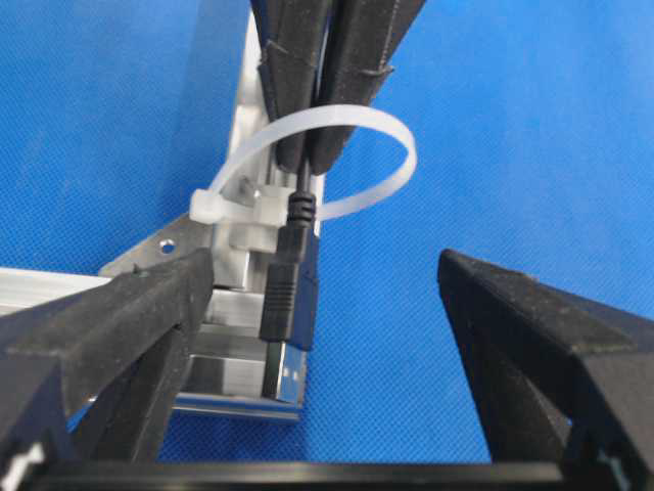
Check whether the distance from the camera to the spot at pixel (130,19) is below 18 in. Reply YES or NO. YES
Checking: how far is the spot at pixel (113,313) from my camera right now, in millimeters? 98 mm
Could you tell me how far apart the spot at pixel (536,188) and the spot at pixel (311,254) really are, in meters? 0.111 m
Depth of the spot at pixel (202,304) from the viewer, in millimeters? 153 mm
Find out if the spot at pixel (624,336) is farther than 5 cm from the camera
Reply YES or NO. YES
